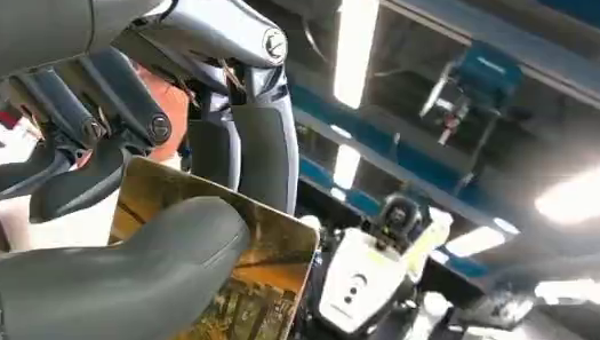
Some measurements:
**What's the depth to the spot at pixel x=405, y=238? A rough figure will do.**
7 feet

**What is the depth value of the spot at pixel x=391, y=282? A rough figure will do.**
6 feet

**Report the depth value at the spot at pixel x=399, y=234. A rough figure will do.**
7 feet

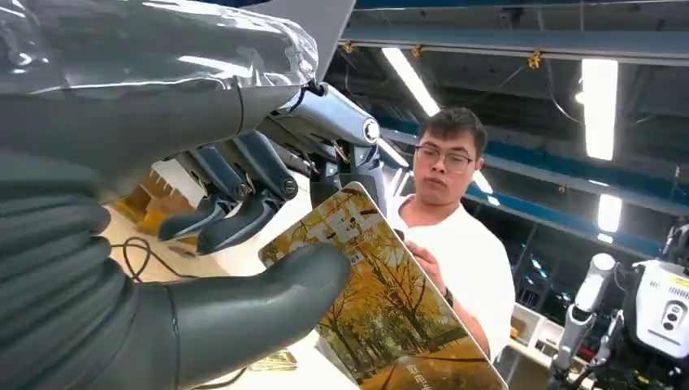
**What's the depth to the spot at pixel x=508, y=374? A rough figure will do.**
7 feet

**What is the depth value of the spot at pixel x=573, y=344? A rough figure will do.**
5 feet

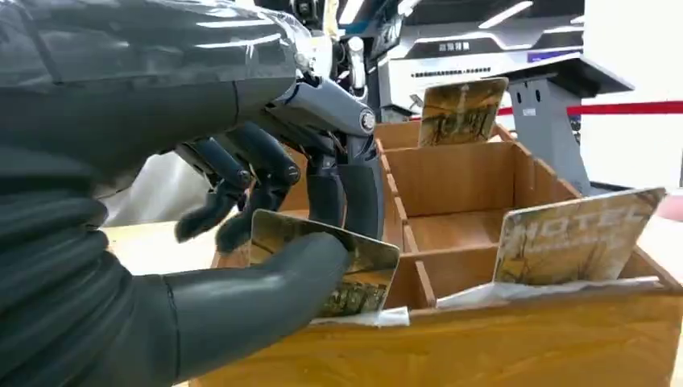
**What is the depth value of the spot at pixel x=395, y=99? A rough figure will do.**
20 feet

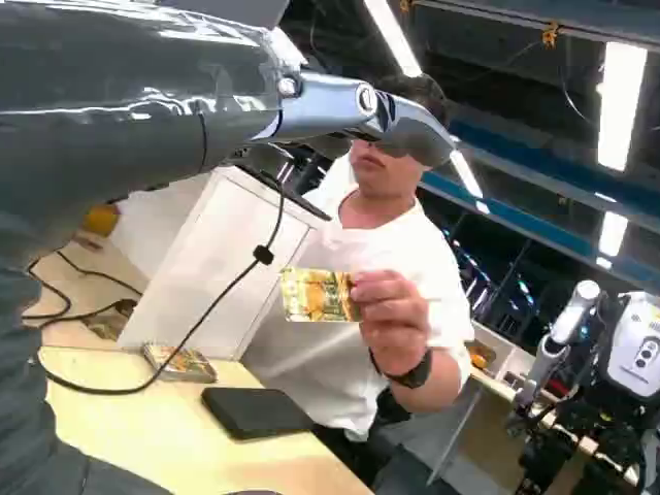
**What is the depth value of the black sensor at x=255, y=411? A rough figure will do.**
2 feet

